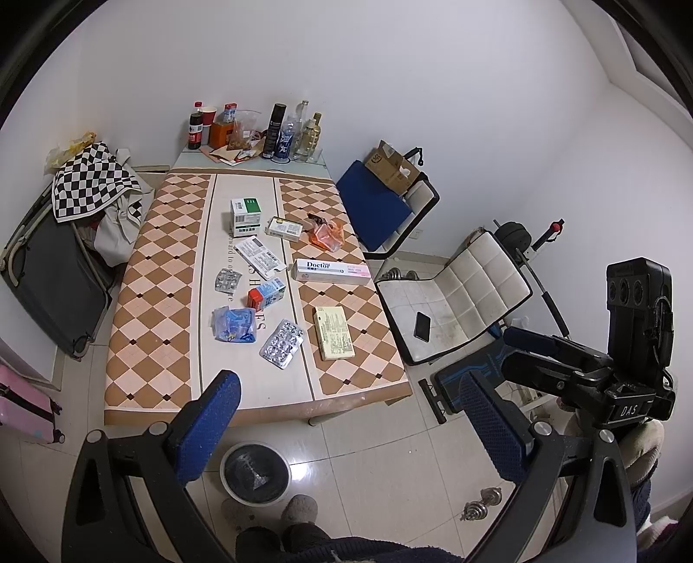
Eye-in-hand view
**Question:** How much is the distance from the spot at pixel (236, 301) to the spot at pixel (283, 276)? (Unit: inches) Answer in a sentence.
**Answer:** The spot at pixel (283, 276) lies at a distance from the spot at pixel (236, 301) of about 5.5 inches.

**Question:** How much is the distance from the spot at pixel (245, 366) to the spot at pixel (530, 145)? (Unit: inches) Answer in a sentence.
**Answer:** The spot at pixel (530, 145) lies at a distance from the spot at pixel (245, 366) of about 78.1 inches.

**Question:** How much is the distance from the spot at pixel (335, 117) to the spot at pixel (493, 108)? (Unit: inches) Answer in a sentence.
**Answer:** The spot at pixel (493, 108) lies at a distance from the spot at pixel (335, 117) of about 35.2 inches.

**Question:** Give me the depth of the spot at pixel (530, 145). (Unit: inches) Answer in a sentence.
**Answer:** Seen from the camera, the spot at pixel (530, 145) lies at a depth of 49.1 inches.

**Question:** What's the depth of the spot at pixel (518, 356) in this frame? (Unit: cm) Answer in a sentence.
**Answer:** From the lens, the spot at pixel (518, 356) is about 12.3 centimeters away.

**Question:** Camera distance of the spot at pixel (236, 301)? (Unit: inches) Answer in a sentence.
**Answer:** Relative to the camera, the spot at pixel (236, 301) sits at a depth of 22.3 inches.

